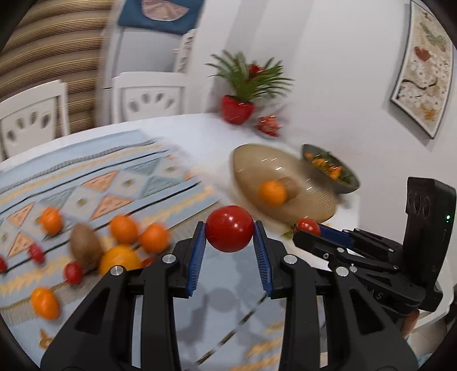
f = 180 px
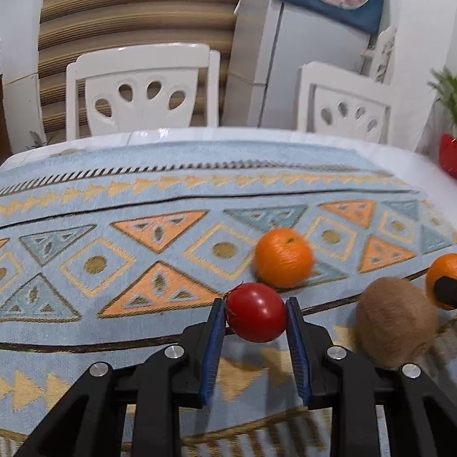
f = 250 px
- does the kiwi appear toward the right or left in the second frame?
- right
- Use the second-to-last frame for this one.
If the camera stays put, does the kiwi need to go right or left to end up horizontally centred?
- right
